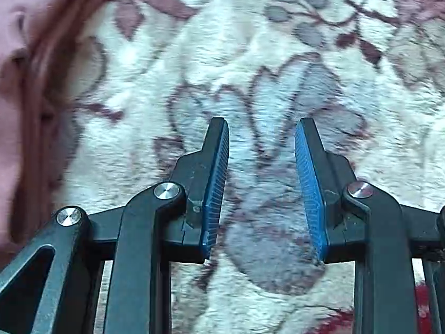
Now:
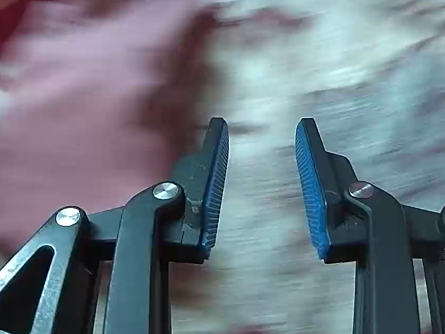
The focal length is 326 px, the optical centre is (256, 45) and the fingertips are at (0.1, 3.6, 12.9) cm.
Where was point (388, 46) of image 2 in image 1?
[269, 52]
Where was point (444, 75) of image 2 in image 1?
[330, 91]
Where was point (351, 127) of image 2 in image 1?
[234, 127]
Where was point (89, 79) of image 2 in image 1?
out of view
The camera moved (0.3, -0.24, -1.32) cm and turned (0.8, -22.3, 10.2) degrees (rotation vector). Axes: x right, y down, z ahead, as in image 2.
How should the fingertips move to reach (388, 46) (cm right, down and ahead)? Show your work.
Same point in image 1: (269, 52)
Lens distortion: too large to triangulate
Depth ≈ 21.9 cm
Right of the camera ≈ 9.4 cm
Down from the camera ≈ 0.0 cm
Offset = (right, down, depth) - fingertips = (9.4, 0.0, 21.9) - (0.1, 3.6, 12.9) = (9.3, -3.6, 9.0) cm
If I closed now, would that point be between the fingertips? no
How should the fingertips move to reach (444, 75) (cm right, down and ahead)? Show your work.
Same point in image 1: (330, 91)
Lens distortion: too large to triangulate
Depth ≈ 18.6 cm
Right of the camera ≈ 12.2 cm
Down from the camera ≈ 1.9 cm
Offset = (right, down, depth) - fingertips = (12.2, 1.9, 18.6) - (0.1, 3.6, 12.9) = (12.1, -1.7, 5.7) cm
If I closed now, would that point be between the fingertips? no
